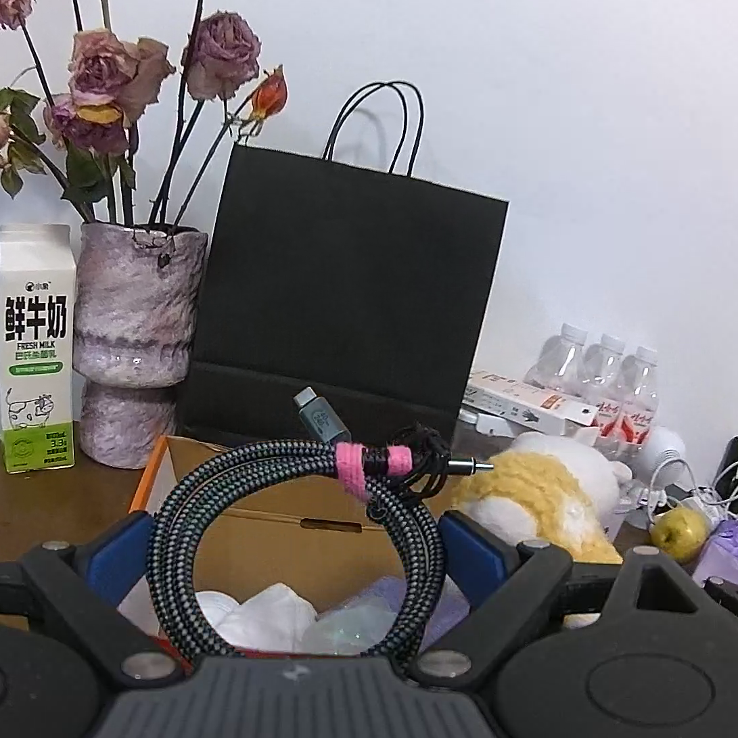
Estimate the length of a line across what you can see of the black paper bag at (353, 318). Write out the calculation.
Real span: about 25.2 cm
Edges: (202, 286), (475, 344)
Apparent span = sqrt((475 - 202)^2 + (344 - 286)^2) = 279 px
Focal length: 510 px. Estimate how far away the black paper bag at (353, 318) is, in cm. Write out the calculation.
Depth = focal length * real span / apparent span = 510 * 25.2 / 279 = 46.1 cm
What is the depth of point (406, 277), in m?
0.431
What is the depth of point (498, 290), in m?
0.545
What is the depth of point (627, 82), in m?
0.445
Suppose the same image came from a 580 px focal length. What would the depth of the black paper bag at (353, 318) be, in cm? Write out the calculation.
Depth = focal length * real span / apparent span = 580 * 25.2 / 279 = 52.4 cm
